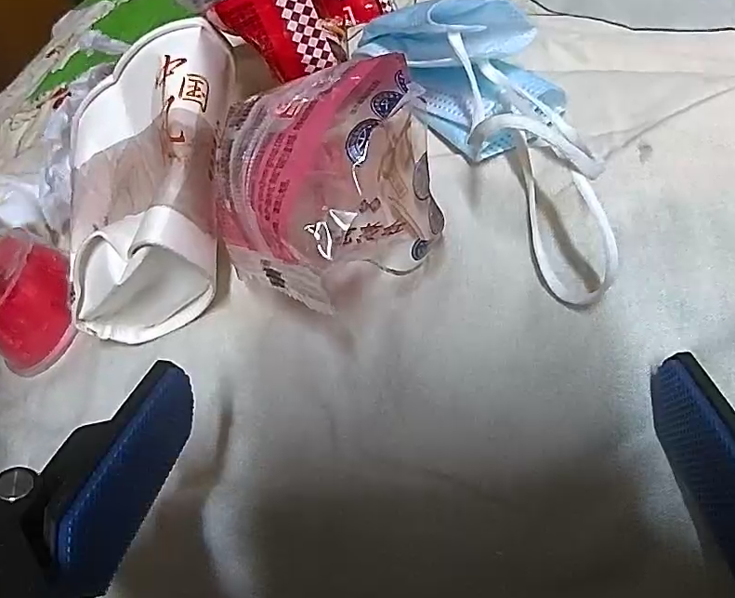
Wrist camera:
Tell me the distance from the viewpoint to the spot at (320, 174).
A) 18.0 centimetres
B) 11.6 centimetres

B) 11.6 centimetres

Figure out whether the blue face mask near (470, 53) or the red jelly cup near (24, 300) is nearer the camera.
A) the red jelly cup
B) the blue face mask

B) the blue face mask

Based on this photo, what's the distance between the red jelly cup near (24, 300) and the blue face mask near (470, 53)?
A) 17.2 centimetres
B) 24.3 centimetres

A) 17.2 centimetres

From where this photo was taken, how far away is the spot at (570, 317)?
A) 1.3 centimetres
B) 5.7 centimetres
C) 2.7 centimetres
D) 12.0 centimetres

D) 12.0 centimetres

